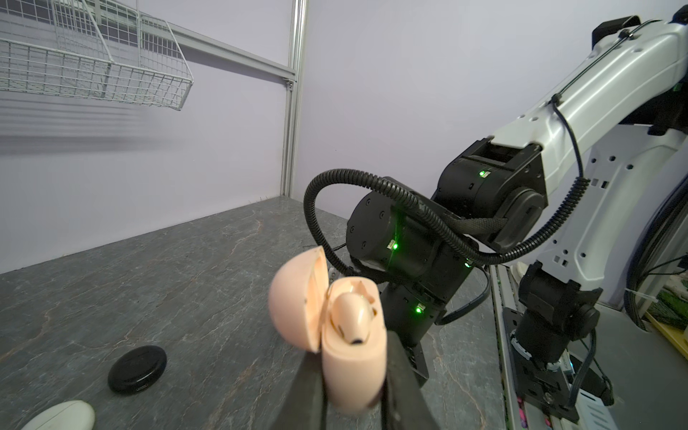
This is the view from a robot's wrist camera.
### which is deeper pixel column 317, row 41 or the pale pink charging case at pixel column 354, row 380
pixel column 317, row 41

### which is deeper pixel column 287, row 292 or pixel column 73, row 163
pixel column 73, row 163

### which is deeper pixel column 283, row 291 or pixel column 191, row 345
pixel column 191, row 345

